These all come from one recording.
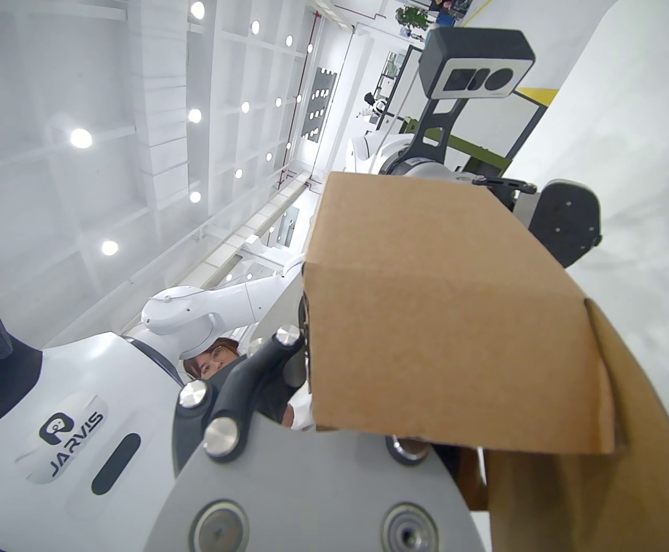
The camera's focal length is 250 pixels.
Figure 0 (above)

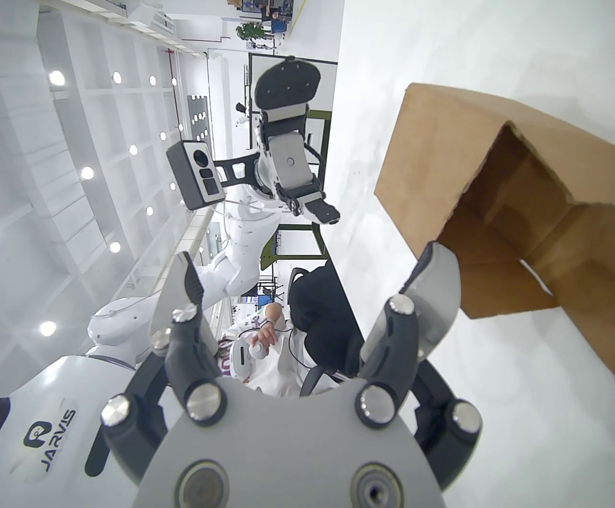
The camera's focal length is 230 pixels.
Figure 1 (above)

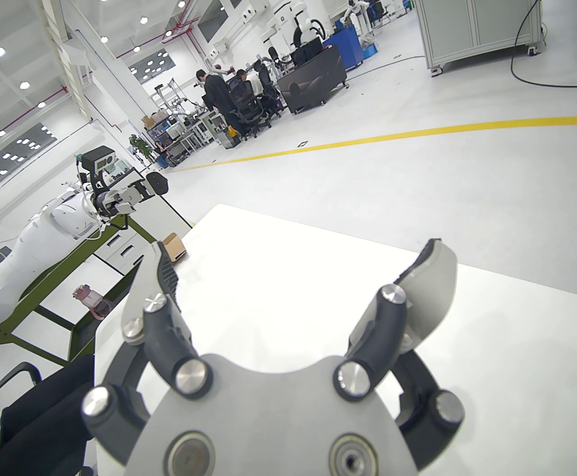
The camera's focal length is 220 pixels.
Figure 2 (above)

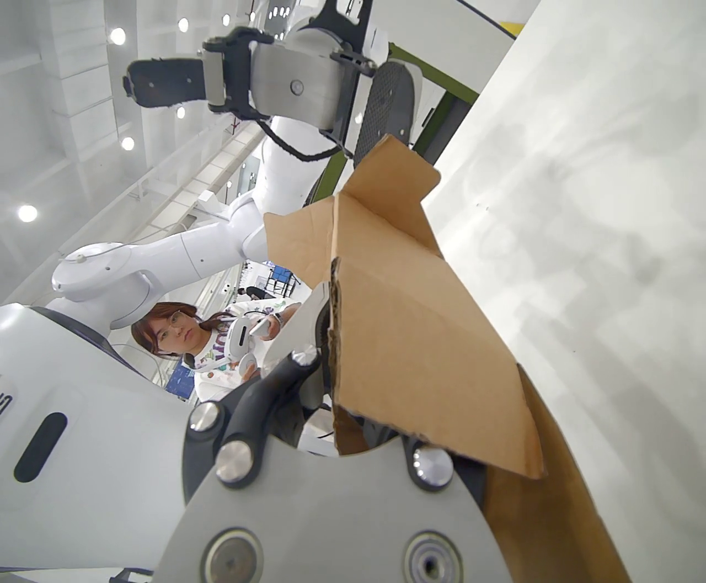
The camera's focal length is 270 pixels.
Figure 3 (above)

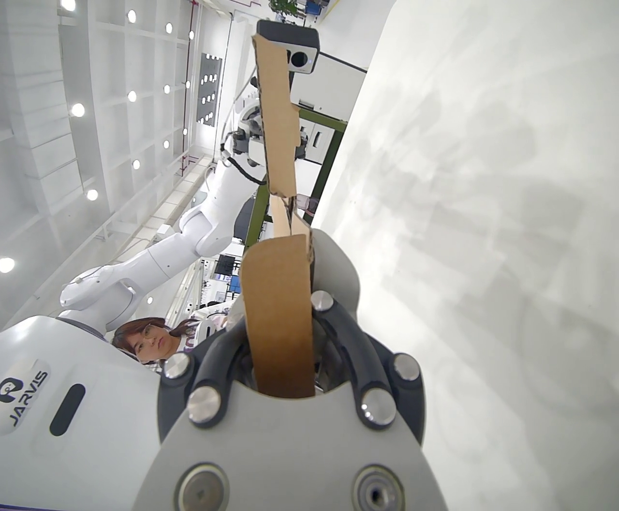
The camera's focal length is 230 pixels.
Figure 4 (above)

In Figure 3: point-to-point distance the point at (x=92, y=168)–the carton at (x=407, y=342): 17.9 ft
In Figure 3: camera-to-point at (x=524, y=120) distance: 1.0 ft
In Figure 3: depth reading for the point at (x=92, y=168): 11.8 ft
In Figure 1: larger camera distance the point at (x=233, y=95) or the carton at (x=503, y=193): the point at (x=233, y=95)
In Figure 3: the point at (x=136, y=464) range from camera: 1.0 ft
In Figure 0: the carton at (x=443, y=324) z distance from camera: 0.2 ft
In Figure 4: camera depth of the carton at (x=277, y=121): 0.4 ft
